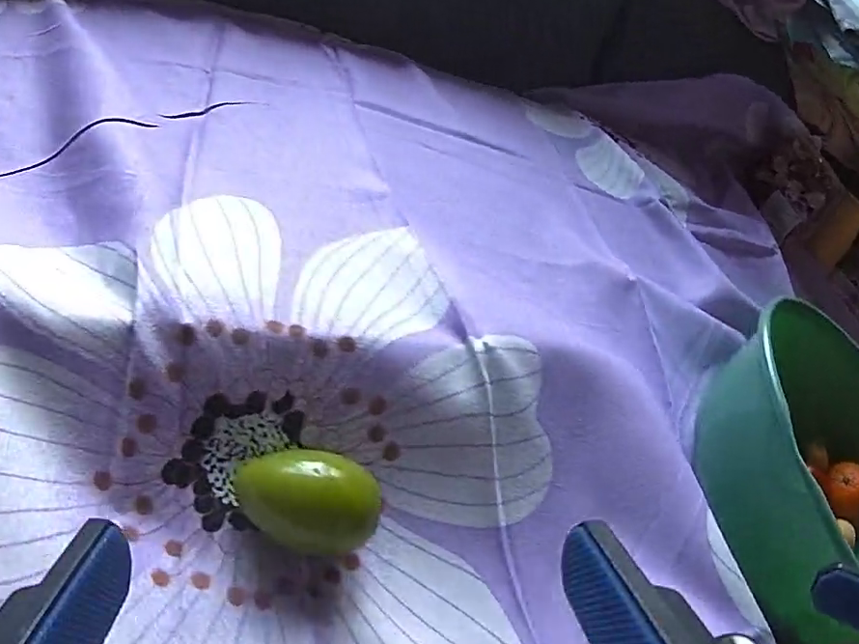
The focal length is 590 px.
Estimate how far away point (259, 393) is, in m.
0.195
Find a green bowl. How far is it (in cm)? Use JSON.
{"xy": [798, 382], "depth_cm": 30.6}
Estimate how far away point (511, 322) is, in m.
0.243
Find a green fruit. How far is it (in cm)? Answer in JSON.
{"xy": [311, 500], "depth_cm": 17.2}
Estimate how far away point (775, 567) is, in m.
0.196
